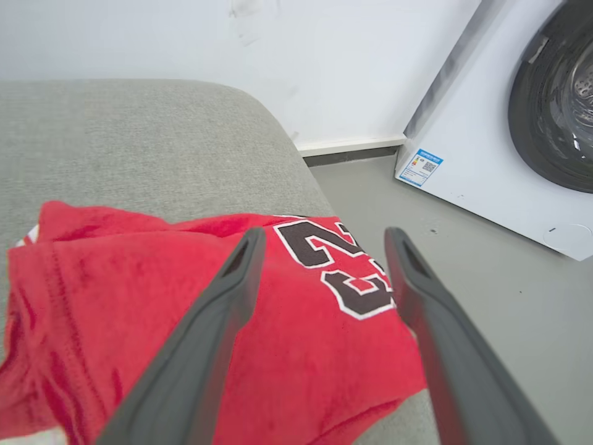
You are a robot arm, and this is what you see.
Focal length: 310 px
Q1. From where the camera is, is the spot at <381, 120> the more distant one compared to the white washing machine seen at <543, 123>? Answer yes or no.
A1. Yes.

